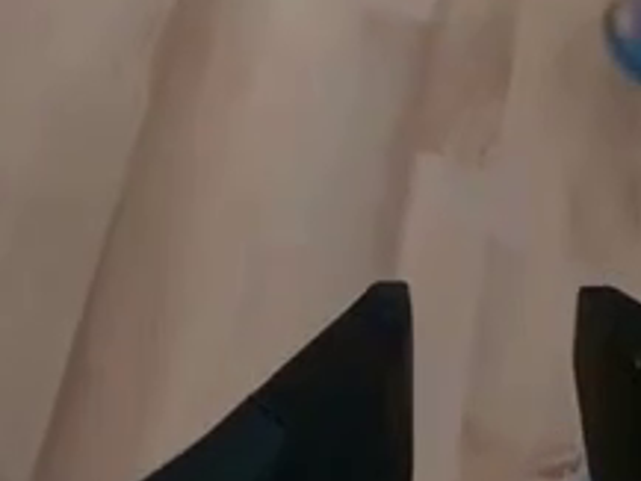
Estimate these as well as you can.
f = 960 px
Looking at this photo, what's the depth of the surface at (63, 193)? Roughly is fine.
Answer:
0.45m
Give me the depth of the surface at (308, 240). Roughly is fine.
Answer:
0.48m
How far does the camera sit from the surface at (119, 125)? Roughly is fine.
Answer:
0.47m
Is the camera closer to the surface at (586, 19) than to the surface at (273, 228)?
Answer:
nope
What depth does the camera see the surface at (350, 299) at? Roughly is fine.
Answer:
0.48m
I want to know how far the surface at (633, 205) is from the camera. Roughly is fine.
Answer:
0.54m
